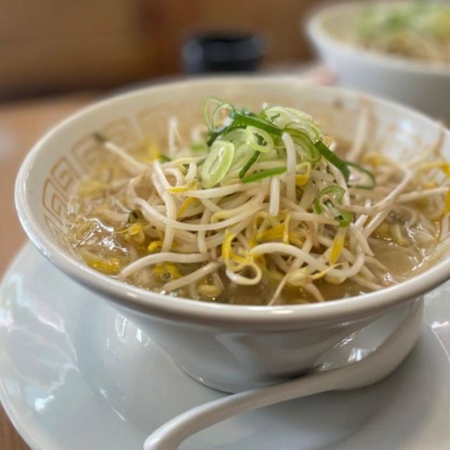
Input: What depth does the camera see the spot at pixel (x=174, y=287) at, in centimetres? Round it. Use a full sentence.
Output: The scene depth at the spot at pixel (x=174, y=287) is 41 centimeters.
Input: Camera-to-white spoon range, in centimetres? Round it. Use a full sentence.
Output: The range from the camera to the white spoon is 41 centimeters.
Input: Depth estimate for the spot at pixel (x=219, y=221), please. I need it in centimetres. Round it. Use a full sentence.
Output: Judging by eye, the spot at pixel (x=219, y=221) is 42 centimeters from the camera.
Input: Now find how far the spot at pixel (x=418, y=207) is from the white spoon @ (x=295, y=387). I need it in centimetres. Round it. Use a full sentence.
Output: In the real scene, the white spoon @ (x=295, y=387) and the spot at pixel (x=418, y=207) are separated by 14 centimeters, point to point.
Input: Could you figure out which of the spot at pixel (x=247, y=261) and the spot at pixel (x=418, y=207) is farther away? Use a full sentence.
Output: Comparing the spot at pixel (x=418, y=207) and the spot at pixel (x=247, y=261), the more distant object is the spot at pixel (x=418, y=207).
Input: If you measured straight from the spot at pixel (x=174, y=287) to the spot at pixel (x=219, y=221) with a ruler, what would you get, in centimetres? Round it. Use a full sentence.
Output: The direct distance between the spot at pixel (x=174, y=287) and the spot at pixel (x=219, y=221) works out to 4 centimeters.
